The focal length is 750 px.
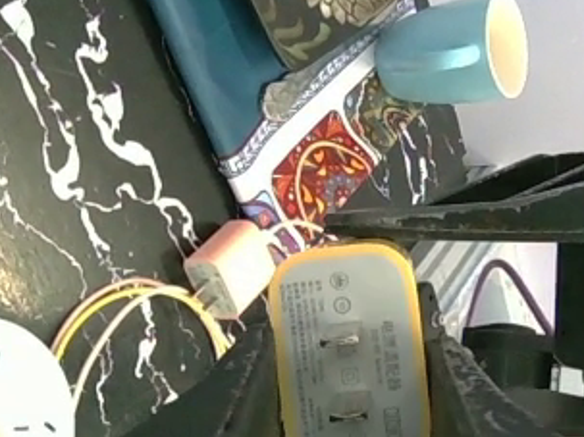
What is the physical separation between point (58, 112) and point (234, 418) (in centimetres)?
31.0

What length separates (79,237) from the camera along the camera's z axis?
1.258 feet

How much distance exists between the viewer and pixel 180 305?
434mm

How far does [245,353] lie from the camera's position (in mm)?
120

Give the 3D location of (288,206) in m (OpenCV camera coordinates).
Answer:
(-0.002, -0.007, 0.500)

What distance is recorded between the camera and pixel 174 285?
0.432 metres

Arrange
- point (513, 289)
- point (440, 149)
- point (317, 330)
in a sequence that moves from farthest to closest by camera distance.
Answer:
point (513, 289)
point (440, 149)
point (317, 330)

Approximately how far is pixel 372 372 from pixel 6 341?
230 mm

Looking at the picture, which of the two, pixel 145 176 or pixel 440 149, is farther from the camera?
pixel 440 149

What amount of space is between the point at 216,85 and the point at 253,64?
0.171 feet

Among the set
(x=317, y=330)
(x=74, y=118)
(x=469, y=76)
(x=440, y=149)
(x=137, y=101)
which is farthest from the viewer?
(x=440, y=149)

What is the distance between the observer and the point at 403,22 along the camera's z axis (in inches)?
23.50

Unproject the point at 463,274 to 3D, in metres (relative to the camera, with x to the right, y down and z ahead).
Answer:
(0.167, 0.054, 0.719)

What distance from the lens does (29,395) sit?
0.324 metres

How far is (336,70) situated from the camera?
56.4 centimetres

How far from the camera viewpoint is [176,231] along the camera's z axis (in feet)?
1.424

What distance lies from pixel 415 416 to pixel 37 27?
1.056 feet

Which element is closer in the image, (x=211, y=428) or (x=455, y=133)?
(x=211, y=428)

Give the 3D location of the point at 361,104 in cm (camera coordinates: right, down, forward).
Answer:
(5.5, -8.9, 59.1)

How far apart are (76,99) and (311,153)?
19.0 centimetres

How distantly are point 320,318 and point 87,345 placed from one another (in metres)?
0.276

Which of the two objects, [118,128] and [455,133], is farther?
[455,133]

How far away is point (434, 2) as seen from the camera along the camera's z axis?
748mm
